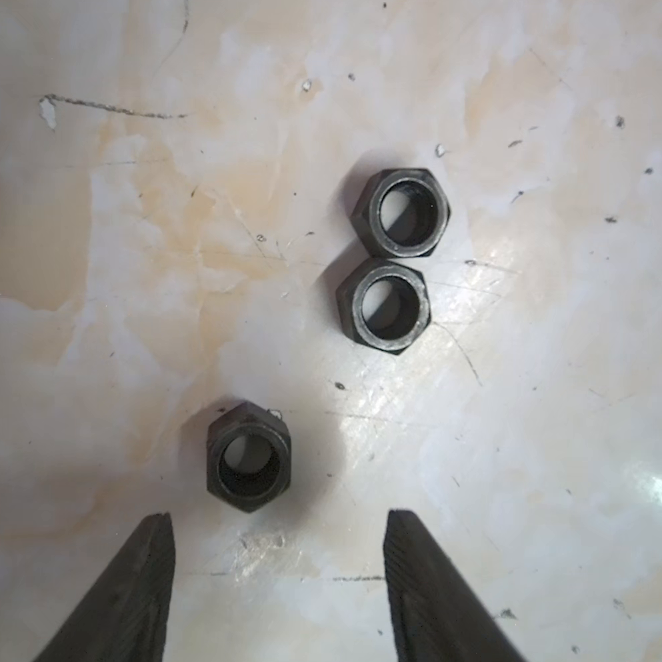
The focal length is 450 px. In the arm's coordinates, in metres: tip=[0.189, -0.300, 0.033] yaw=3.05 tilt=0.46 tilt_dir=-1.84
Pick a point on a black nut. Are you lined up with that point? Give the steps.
Black nut: at (257, 460)
Where the gripper would land: (265, 513)
Offset right in the picture ≈ -0.001 m
Offset up in the picture ≈ 0.009 m
Picture right, in the arm's axes = (cos(yaw), sin(yaw)) = (cos(3.05), sin(3.05)) = (-0.996, 0.091)
Picture up, in the arm's axes = (-sin(yaw), cos(yaw)) = (-0.091, -0.996)
Move = offset right × picture right + offset up × picture up = -0.001 × (-0.996, 0.091) + 0.009 × (-0.091, -0.996) = (0.000, -0.009) m
Target = tip + move = (0.189, -0.300) + (0.000, -0.009) = (0.189, -0.309) m
Distance to move = √(0.000² + (-0.009)²) = 0.009 m
Lined up (within 0.02 m)? 0.009 < 0.02, so yes
